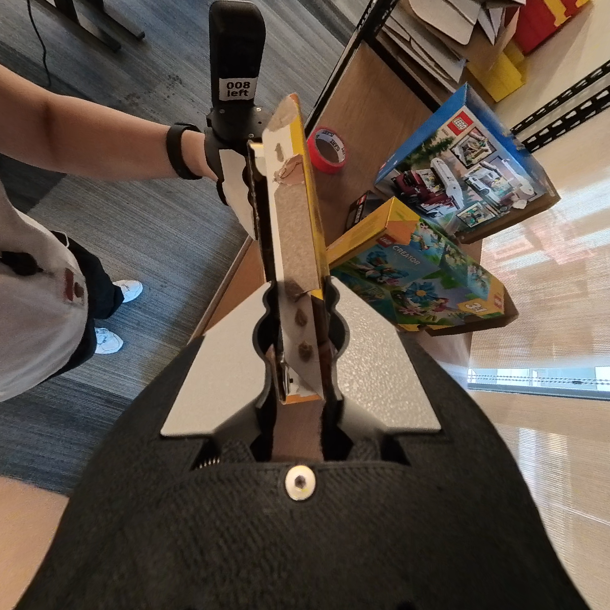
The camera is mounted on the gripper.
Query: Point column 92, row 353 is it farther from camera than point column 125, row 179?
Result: Yes
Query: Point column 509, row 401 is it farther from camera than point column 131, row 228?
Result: No
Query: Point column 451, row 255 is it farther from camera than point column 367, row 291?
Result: No
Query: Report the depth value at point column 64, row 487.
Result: About 1104 mm
